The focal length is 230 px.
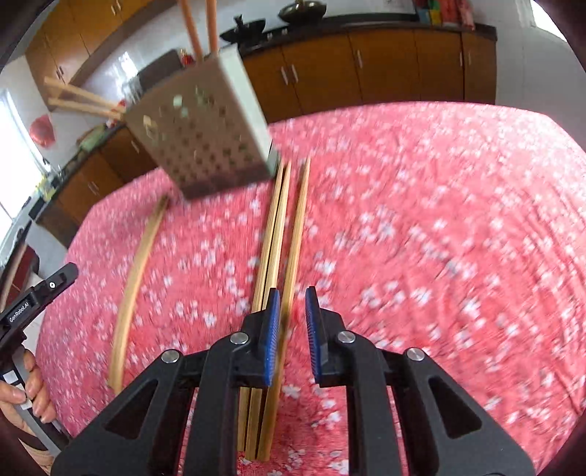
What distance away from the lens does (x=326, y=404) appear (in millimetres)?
97

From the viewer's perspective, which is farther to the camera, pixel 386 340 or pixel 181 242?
pixel 181 242

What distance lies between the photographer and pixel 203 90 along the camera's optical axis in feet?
0.49

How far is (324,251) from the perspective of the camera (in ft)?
0.52

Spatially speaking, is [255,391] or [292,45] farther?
[292,45]

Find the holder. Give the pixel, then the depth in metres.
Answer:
[200,136], 0.192 metres

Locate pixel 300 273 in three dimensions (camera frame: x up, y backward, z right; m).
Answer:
(-0.024, -0.153, 0.006)

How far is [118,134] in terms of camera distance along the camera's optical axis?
111.2 cm

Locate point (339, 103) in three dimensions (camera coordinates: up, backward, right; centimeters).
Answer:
(78.9, -114.3, 27.4)

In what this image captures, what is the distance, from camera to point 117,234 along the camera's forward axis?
281 mm

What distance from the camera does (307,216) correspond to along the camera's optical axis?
18.4 centimetres

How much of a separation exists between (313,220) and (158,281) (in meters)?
0.16

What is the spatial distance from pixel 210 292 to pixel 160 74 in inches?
77.75

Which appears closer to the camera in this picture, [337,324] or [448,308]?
[337,324]

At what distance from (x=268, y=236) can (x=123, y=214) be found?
1.035 ft

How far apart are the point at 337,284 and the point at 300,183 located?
11.2cm

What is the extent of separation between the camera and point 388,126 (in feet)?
0.80

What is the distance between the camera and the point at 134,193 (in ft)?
1.16
